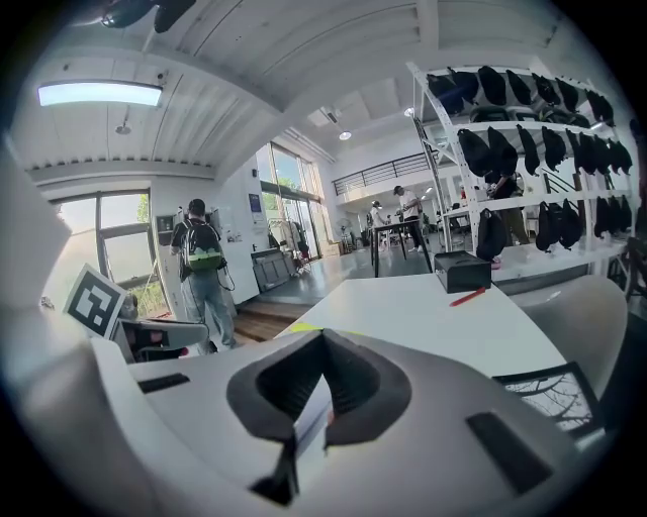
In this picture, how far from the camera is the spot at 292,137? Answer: 4.461 meters
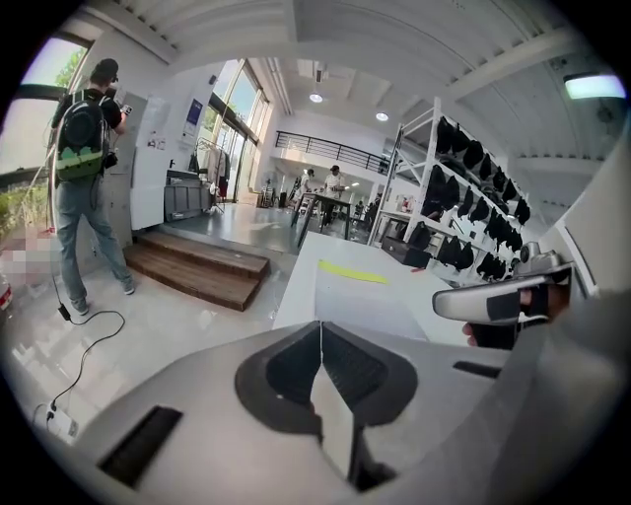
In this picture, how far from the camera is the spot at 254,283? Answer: 1.274 meters
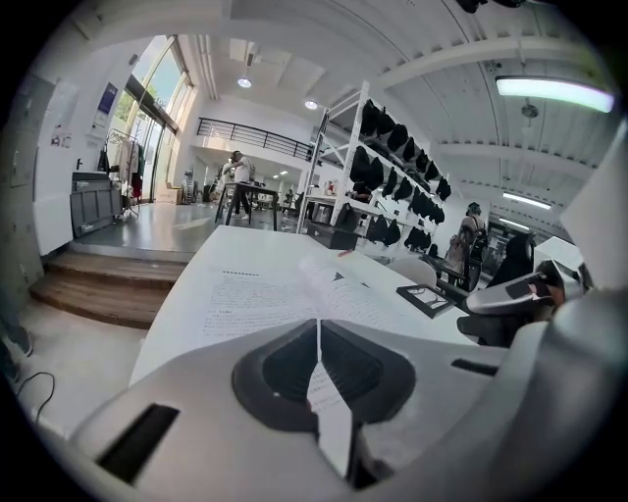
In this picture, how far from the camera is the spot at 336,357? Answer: 0.082 meters
